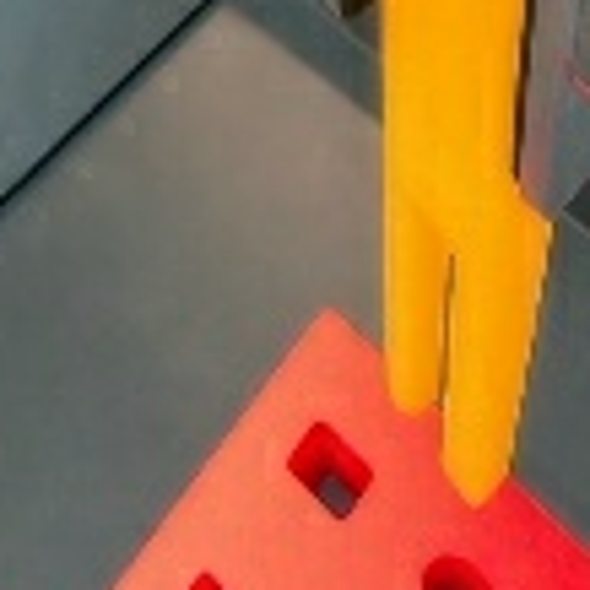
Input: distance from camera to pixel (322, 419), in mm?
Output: Approx. 407 millimetres.
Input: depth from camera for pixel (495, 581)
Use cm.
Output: Approx. 36.7 centimetres.
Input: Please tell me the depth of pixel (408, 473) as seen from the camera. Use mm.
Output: Approx. 391 millimetres.
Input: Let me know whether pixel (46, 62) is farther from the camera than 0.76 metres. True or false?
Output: False.
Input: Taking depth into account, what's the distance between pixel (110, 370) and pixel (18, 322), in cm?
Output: Approx. 6.2 centimetres.
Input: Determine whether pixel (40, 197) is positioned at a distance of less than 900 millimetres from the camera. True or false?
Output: True.
